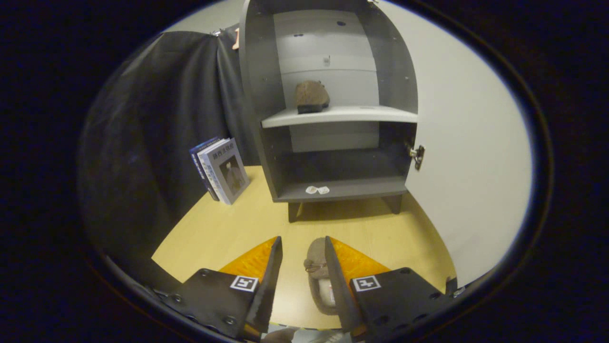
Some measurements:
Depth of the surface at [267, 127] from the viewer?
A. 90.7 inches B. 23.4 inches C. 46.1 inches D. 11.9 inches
D. 11.9 inches
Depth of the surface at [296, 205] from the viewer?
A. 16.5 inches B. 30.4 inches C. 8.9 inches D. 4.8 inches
A. 16.5 inches
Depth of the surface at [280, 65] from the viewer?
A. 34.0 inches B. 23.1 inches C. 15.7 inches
C. 15.7 inches
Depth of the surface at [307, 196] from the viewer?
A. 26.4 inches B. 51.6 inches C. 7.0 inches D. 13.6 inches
D. 13.6 inches
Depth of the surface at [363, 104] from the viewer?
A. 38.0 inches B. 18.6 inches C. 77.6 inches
B. 18.6 inches
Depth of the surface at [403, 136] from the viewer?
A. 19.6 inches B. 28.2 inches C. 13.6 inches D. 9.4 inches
C. 13.6 inches
